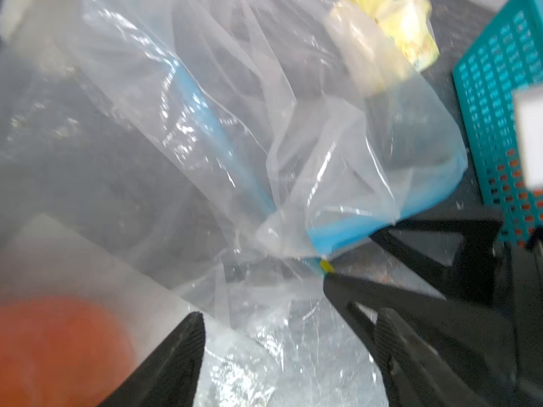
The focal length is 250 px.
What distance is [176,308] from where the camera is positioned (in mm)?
168

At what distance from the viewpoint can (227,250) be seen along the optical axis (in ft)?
0.60

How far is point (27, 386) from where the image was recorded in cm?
14.4

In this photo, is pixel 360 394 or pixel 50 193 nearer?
pixel 50 193

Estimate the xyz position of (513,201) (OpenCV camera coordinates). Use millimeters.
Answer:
(249, -2, 236)

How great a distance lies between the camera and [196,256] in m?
0.18

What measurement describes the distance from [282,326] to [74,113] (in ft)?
0.65

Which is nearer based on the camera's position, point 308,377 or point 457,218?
point 457,218

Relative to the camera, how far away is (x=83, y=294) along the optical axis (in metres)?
0.16

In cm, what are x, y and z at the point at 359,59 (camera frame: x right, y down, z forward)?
(9.0, -13.8, 23.9)

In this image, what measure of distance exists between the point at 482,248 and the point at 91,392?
236 mm

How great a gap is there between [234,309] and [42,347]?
10.3cm

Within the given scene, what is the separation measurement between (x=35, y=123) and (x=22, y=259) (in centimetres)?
7.9

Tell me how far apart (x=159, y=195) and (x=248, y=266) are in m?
0.08

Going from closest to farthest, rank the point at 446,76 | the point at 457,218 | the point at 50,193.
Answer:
the point at 457,218 < the point at 50,193 < the point at 446,76

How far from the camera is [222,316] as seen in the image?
0.573 feet

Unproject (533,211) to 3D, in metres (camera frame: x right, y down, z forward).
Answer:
(0.251, 0.008, 0.218)

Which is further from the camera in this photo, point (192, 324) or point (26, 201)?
point (26, 201)

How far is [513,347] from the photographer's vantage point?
7.7cm

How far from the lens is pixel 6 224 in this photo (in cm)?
15.3

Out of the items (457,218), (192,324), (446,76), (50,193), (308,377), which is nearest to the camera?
(192,324)

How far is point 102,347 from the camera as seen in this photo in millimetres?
155

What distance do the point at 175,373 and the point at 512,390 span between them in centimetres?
10.5
